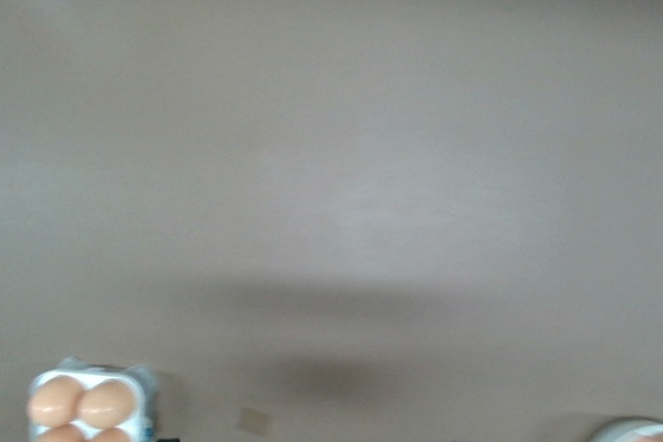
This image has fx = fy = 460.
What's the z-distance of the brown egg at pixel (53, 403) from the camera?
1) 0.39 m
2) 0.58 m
1)
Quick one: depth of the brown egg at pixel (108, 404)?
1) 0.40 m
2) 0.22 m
1)
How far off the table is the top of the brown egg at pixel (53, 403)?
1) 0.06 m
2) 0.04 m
1)
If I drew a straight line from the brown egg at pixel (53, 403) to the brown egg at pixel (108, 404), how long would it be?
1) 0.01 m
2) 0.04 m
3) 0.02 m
2)
